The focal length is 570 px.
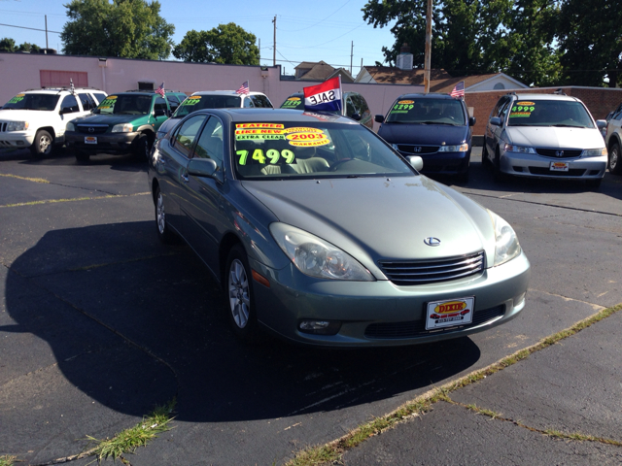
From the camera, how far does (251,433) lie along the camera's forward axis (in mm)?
2855

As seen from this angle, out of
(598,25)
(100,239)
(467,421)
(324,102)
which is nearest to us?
(467,421)

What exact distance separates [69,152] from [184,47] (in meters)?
65.2

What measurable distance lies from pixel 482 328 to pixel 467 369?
0.29 metres

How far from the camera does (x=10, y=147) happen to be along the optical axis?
1412 centimetres

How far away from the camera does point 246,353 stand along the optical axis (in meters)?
3.73

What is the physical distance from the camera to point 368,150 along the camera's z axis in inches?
197

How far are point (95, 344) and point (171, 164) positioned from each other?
7.73ft

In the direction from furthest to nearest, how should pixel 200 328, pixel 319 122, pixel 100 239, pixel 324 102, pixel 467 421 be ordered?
1. pixel 324 102
2. pixel 100 239
3. pixel 319 122
4. pixel 200 328
5. pixel 467 421

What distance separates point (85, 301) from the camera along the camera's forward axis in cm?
457

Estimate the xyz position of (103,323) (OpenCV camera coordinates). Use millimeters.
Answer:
(-1496, 655, 4137)

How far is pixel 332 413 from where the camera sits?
10.0ft

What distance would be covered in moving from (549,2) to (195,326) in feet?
157

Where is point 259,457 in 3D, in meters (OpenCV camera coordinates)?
(-0.24, 1.05, 2.67)

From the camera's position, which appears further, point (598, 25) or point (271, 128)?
point (598, 25)

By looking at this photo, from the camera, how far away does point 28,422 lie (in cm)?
292

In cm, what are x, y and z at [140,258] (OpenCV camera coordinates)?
(-171, 26, 577)

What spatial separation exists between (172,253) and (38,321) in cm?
197

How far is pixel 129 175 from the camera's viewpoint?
1181 cm

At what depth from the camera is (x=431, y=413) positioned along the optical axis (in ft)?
10.1

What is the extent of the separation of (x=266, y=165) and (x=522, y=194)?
7104 millimetres

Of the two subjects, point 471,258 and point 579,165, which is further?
point 579,165

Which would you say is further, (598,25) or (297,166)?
(598,25)
